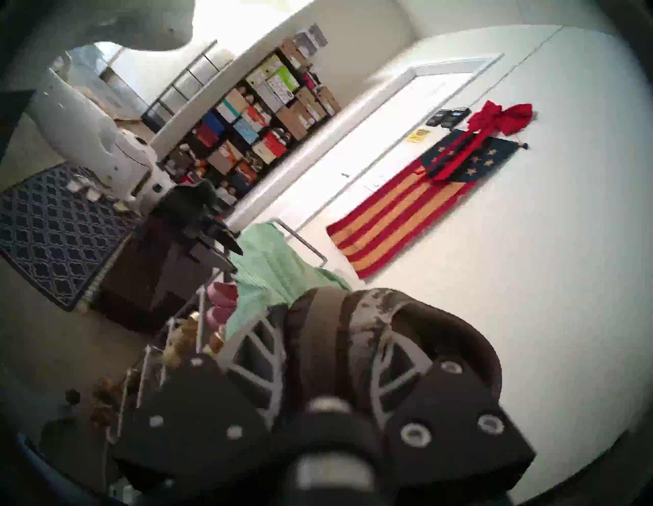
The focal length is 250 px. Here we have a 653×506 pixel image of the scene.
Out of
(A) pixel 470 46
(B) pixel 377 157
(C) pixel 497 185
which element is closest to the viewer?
(C) pixel 497 185

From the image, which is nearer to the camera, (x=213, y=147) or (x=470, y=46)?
(x=470, y=46)

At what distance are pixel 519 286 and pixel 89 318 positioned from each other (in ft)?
5.491

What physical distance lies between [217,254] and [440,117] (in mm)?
1199

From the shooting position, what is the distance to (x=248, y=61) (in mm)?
1811

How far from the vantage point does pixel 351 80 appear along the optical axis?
88.99 inches

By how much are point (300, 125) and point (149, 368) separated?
6.796 feet

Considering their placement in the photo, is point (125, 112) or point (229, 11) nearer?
point (229, 11)

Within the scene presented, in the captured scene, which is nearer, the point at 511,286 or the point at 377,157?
the point at 511,286

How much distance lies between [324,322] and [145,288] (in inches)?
60.96

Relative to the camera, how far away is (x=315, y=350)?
96 mm

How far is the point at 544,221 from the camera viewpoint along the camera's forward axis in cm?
55.2

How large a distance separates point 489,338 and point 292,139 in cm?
214.2

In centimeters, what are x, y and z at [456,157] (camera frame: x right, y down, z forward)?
(49.9, -33.8, 87.6)

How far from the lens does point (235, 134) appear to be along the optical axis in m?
2.016

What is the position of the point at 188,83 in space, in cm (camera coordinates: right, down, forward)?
(-208.9, -256.8, 344.9)

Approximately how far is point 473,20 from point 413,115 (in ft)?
3.951

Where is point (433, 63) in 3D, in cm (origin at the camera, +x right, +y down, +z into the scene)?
(81.6, -136.1, 162.7)

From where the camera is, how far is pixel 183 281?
1.324 metres

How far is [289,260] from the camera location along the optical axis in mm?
648

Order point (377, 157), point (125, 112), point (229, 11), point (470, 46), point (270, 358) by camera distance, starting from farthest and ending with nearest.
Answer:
point (125, 112) → point (229, 11) → point (470, 46) → point (377, 157) → point (270, 358)

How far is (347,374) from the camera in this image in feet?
0.287

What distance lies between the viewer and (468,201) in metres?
0.747
